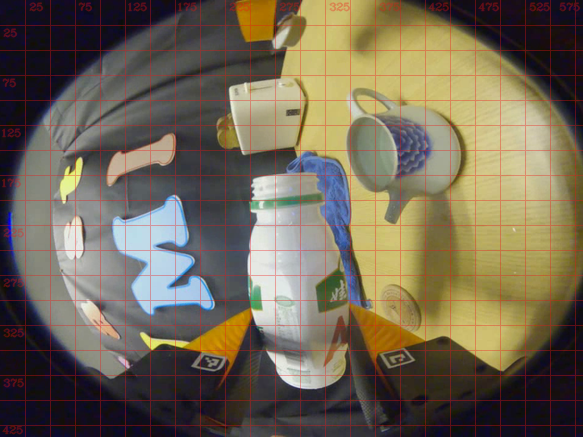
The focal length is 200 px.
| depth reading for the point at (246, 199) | 544 mm |
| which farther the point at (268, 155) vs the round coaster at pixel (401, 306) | the point at (268, 155) |
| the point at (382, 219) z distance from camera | 259 mm |
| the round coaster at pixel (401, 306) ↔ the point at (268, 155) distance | 564 mm |
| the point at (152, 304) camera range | 448 mm |
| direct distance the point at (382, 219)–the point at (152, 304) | 690 mm |
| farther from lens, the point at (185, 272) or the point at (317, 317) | the point at (185, 272) |
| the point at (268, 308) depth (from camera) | 89 mm |
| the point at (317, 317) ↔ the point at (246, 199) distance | 495 mm |
